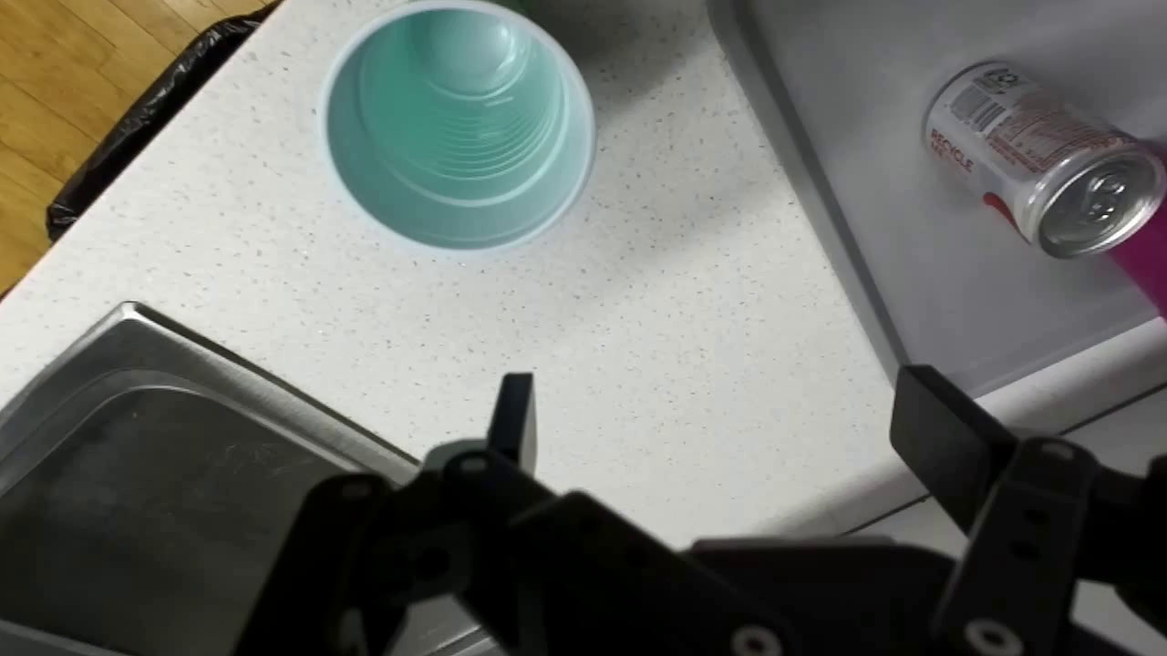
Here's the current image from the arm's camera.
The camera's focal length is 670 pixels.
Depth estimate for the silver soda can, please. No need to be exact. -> The depth is 281 millimeters.
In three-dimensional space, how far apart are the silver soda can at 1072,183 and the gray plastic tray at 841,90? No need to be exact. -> ~119 millimeters
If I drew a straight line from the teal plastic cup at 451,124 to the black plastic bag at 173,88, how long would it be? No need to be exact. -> It comes to 513 millimeters.
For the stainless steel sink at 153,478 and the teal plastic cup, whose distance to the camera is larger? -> Probably the stainless steel sink.
